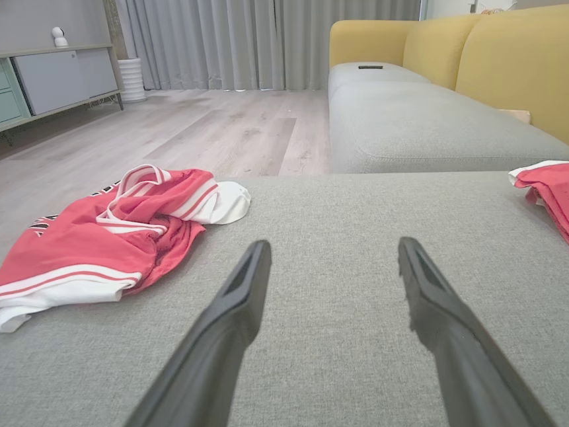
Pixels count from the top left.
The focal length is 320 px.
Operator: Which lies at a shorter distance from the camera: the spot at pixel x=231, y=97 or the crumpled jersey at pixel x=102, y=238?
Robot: crumpled jersey at pixel x=102, y=238
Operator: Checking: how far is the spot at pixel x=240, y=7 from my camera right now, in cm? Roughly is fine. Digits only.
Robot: 350
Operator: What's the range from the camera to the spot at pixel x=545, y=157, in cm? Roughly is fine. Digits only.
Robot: 66
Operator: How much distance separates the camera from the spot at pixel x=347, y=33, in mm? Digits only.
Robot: 2687
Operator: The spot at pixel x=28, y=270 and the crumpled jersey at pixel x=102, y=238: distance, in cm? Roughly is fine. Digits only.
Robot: 6
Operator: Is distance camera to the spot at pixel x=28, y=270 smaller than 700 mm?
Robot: yes
